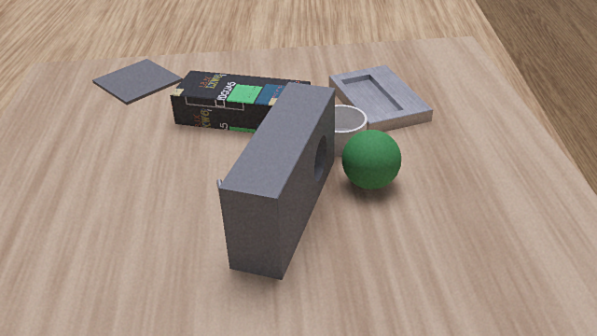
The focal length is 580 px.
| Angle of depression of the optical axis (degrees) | 37 |
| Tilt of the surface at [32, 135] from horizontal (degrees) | 0 |
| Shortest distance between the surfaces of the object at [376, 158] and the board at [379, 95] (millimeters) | 40 |
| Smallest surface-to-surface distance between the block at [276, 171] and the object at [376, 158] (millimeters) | 10 |
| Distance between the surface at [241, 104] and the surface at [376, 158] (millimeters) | 125 |
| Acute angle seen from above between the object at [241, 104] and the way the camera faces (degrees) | 75 |
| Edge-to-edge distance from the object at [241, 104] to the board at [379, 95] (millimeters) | 29 |
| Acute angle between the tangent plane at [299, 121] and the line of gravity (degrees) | 90 |
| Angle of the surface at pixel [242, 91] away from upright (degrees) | 90 |
